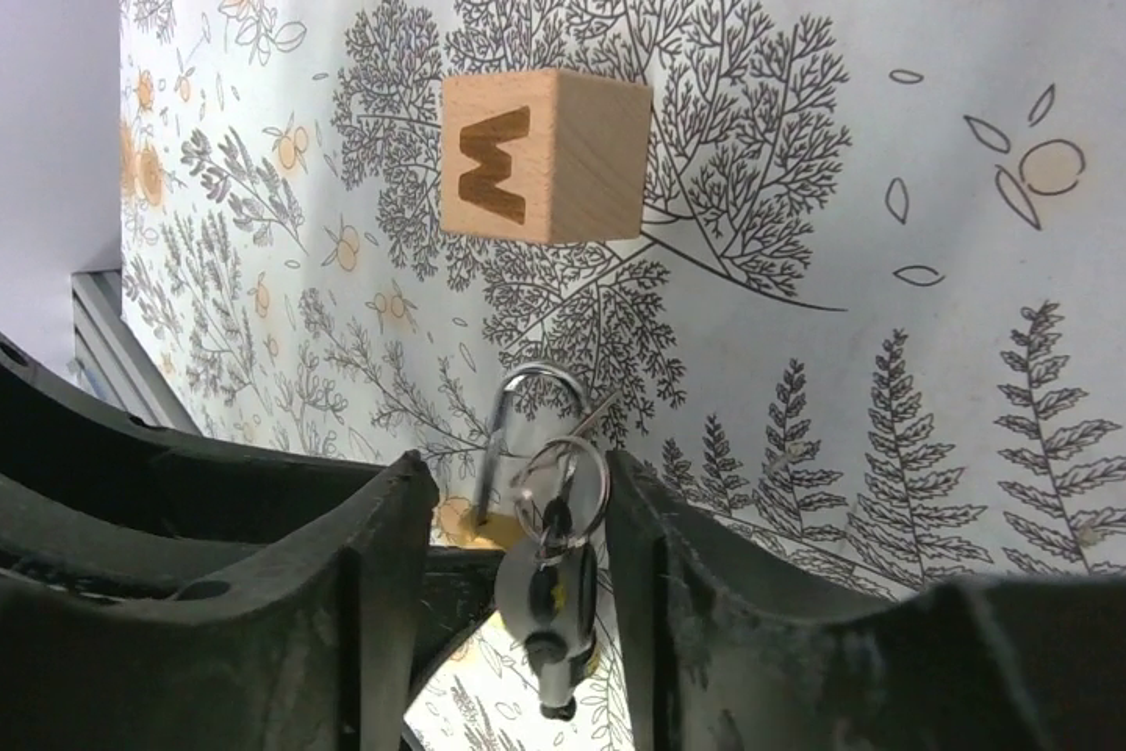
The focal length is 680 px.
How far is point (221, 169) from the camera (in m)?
0.273
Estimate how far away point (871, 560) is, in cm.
12.0
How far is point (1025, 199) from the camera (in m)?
0.095
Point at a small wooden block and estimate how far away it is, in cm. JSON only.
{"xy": [548, 129], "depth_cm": 11.4}
